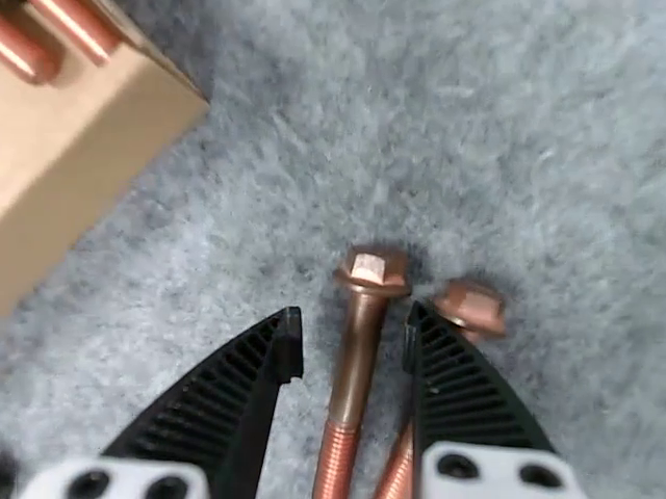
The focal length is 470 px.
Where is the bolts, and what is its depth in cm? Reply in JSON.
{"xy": [359, 343], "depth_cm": 12.5}
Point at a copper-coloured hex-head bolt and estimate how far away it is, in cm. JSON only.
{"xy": [366, 272], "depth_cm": 12.1}
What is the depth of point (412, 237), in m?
0.125
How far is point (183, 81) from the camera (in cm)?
11.5
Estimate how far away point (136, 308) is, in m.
0.138
